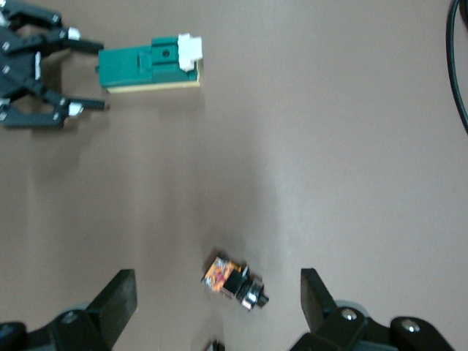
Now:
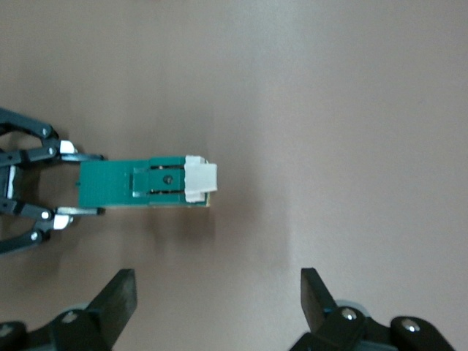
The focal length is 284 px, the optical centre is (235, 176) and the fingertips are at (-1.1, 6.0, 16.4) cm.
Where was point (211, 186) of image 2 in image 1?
[198, 54]
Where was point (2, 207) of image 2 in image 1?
[31, 86]
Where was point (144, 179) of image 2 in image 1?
[148, 58]
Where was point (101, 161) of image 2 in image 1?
[113, 49]
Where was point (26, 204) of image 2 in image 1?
[49, 90]
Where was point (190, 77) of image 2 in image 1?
out of view
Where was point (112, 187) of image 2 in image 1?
[124, 66]
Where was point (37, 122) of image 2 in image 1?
[48, 12]
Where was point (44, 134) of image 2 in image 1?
[55, 21]
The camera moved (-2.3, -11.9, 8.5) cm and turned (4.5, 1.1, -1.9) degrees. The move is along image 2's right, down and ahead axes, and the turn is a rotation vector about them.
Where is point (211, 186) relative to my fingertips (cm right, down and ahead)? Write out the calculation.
In image 1: (198, 54)
Lens distortion: small
With the camera's turn undone = (198, 54) rotated by (-4.5, -1.1, 1.9) degrees = (197, 78)
Disparity in y = 78 − 186 = -108 px
Pixels from centre = 78 − 176 = -98 px
Depth = (focal length × move down − pixels from centre × move ahead) ÷ disparity = (284 × (-11.9) − (-98) × 8.5) ÷ (-108) = (-3379.6 − (-833)) ÷ (-108) = -2546.6 ÷ (-108) = 23.6 cm
Right of the camera = (x − centre x) × depth ÷ focal length = (211 − 235) × 23.6 ÷ 284 = -2.0 cm
Down from the camera = (y − centre y) × depth ÷ focal length = (186 − 176) × 23.6 ÷ 284 = 0.8 cm
From the fingertips = (right, down, depth) − fingertips = (-2.0, 0.8, 23.6) − (-1.1, 6.0, 16.4) = (-0.9, -5.2, 7.2) cm
Is that point where the fingertips would close? no
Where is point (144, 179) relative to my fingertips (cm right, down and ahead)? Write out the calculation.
In image 1: (148, 58)
Lens distortion: small
With the camera's turn undone = (148, 58) rotated by (-4.5, -1.1, 1.9) degrees = (148, 80)
Disparity in y = 80 − 179 = -99 px
Pixels from centre = 80 − 176 = -96 px
Depth = (focal length × move down − pixels from centre × move ahead) ÷ disparity = (284 × (-11.9) − (-96) × 8.5) ÷ (-99) = (-3379.6 − (-816)) ÷ (-99) = -2563.6 ÷ (-99) = 25.9 cm
Right of the camera = (x − centre x) × depth ÷ focal length = (144 − 235) × 25.9 ÷ 284 = -8.3 cm
Down from the camera = (y − centre y) × depth ÷ focal length = (179 − 176) × 25.9 ÷ 284 = 0.3 cm
From the fingertips = (right, down, depth) − fingertips = (-8.3, 0.3, 25.9) − (-1.1, 6.0, 16.4) = (-7.2, -5.7, 9.5) cm
Is that point where the fingertips would close? no
